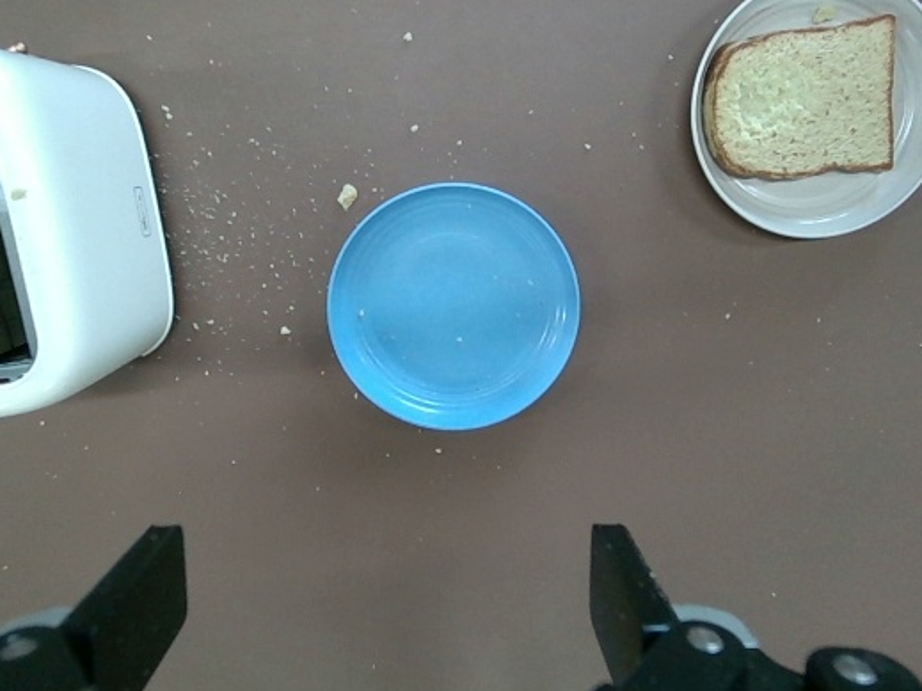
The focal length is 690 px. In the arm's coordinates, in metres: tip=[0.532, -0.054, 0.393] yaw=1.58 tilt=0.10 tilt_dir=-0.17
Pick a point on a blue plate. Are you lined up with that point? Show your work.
Blue plate: pixel (453, 285)
Going straight down, the gripper lands at: (430, 263)
Offset right in the image ≈ 0.018 m
Offset up in the image ≈ -0.018 m
Image right, in the arm's axes = (cos(yaw), sin(yaw)) = (cos(1.58), sin(1.58)) = (-0.009, 1.000)
Image up, in the arm's axes = (-sin(yaw), cos(yaw)) = (-1.000, -0.009)
Move = offset right · image right + offset up · image up = 0.018 · (-0.009, 1.000) + (-0.018) · (-1.000, -0.009) = (0.018, 0.018) m
Goal = tip + move = (0.532, -0.054) + (0.018, 0.018) = (0.550, -0.036) m
Length of the move = √(0.018² + 0.018²) = 0.025 m
Lined up (within 0.02 m)? 0.025 ≥ 0.02, so no
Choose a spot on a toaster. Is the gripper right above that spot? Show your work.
Toaster: pixel (23, 151)
Going straight down, the gripper lands at: (430, 263)
Offset right in the image ≈ -0.226 m
Offset up in the image ≈ 0.093 m
Image right, in the arm's axes = (cos(yaw), sin(yaw)) = (cos(1.58), sin(1.58)) = (-0.009, 1.000)
Image up, in the arm's axes = (-sin(yaw), cos(yaw)) = (-1.000, -0.009)
Move = offset right · image right + offset up · image up = -0.226 · (-0.009, 1.000) + 0.093 · (-1.000, -0.009) = (-0.091, -0.227) m
Goal = tip + move = (0.532, -0.054) + (-0.091, -0.227) = (0.441, -0.281) m
Length of the move = √((-0.091)² + (-0.227)²) = 0.245 m
Lined up (within 0.02 m)? 0.245 ≥ 0.02, so no
